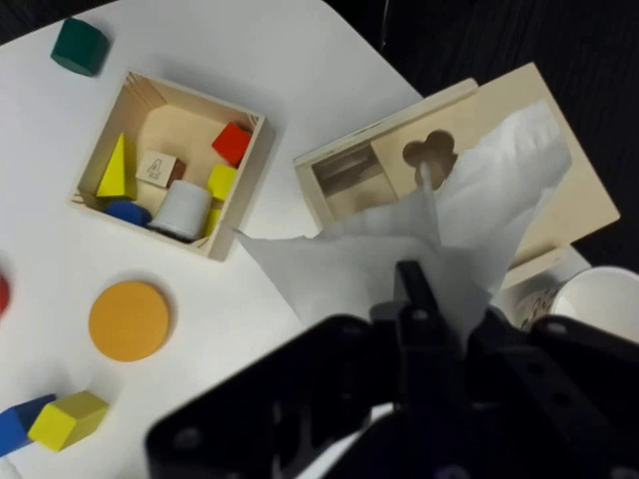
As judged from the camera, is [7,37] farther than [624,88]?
Yes

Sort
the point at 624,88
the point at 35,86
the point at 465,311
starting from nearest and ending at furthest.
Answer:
1. the point at 465,311
2. the point at 35,86
3. the point at 624,88

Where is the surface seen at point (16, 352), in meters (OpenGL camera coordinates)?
(-0.285, -0.107, -0.467)

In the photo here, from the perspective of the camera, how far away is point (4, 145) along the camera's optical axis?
19.26 inches

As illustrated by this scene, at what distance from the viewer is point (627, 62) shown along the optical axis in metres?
1.25

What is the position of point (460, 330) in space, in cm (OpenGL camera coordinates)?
(3.5, -2.3, -12.2)

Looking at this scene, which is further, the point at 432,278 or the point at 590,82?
the point at 590,82

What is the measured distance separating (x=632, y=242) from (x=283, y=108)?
3.580 feet

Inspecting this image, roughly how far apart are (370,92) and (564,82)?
99.8cm

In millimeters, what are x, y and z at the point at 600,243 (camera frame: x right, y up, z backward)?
(698, -9, -1202)

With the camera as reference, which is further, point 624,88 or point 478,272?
point 624,88

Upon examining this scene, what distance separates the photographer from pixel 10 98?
494 mm

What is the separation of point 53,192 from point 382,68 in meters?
0.35

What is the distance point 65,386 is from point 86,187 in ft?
0.62

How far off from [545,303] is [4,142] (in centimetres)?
51.6

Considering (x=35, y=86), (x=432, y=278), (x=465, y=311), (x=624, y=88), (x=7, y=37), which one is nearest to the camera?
(x=465, y=311)

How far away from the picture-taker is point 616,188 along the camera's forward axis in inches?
47.93

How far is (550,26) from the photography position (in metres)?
1.27

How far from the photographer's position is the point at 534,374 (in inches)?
3.73

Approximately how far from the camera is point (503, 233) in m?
0.16

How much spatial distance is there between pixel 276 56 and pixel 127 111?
15.4 cm

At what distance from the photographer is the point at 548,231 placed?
13.17 inches

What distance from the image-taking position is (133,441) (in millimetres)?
455
